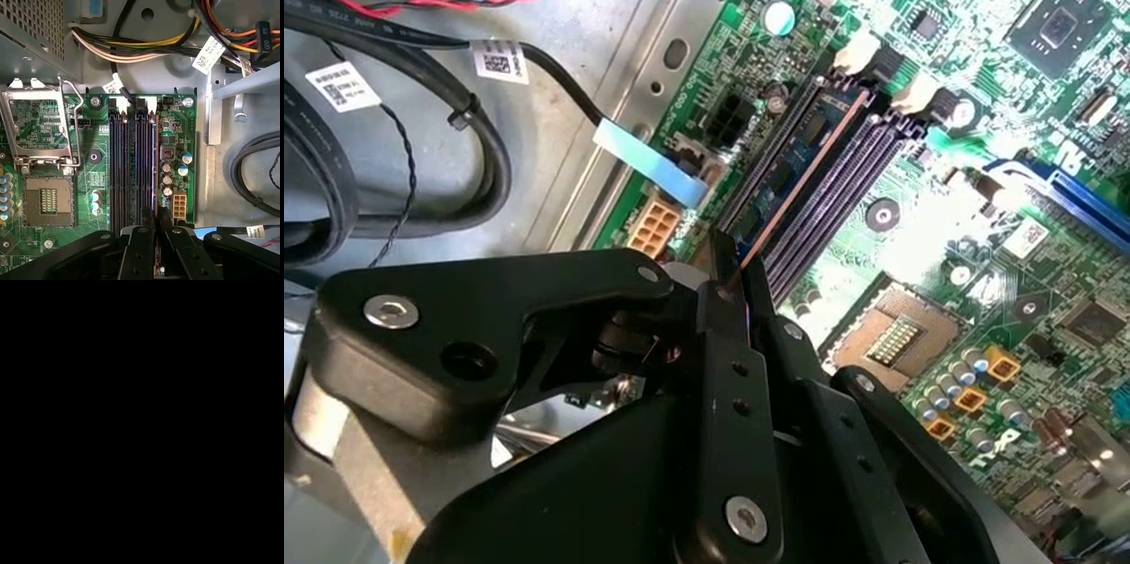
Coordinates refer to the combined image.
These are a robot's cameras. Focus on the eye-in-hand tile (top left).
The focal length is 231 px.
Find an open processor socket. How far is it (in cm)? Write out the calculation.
Position in the image: (48, 202)
Endpoints: (24, 201), (72, 201)
Apparent size = 72 - 24 = 48 px
Physical size ~ 4.0 cm
Depth = focal length * physical size / apparent size = 231 * 4.0 / 48 = 19.2 cm
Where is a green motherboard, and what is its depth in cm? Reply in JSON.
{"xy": [40, 245], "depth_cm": 19.2}
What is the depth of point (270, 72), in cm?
9.9
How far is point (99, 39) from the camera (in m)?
0.17
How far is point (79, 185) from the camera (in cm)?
18.7
